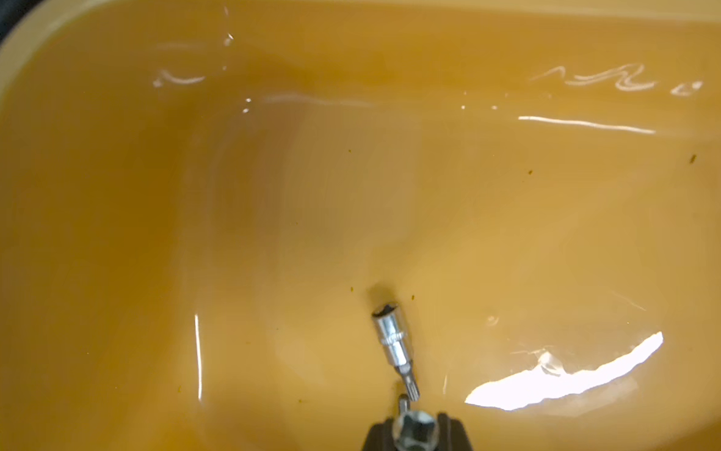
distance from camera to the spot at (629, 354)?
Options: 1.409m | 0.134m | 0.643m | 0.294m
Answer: 0.134m
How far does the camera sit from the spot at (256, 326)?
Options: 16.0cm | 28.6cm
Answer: 16.0cm
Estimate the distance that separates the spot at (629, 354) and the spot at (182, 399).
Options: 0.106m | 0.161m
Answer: 0.161m
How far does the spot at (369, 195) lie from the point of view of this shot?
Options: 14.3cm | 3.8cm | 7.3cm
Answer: 14.3cm
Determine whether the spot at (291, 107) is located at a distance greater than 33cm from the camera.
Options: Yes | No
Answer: No
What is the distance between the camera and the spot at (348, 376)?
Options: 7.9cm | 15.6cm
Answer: 15.6cm
